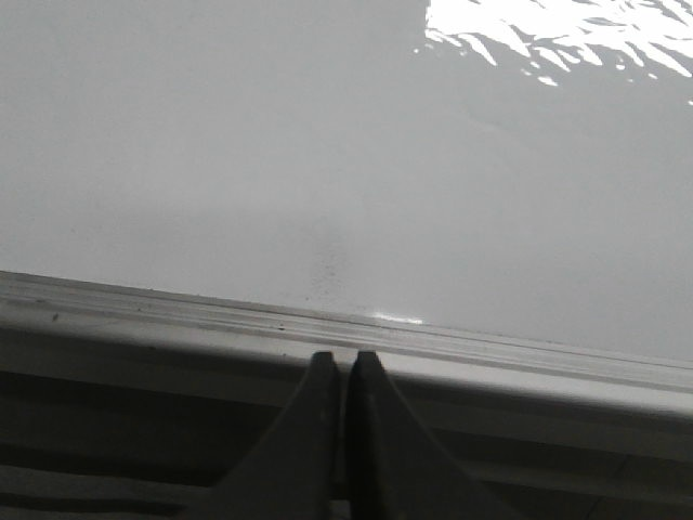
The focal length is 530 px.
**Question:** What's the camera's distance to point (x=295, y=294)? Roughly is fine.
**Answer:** 18cm

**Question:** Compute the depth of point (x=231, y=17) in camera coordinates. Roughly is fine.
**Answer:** 20cm

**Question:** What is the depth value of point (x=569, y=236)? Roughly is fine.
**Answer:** 19cm

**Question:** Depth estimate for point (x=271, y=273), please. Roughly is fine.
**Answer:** 19cm

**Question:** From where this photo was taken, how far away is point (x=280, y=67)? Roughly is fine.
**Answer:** 19cm

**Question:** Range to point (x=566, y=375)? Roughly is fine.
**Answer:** 17cm

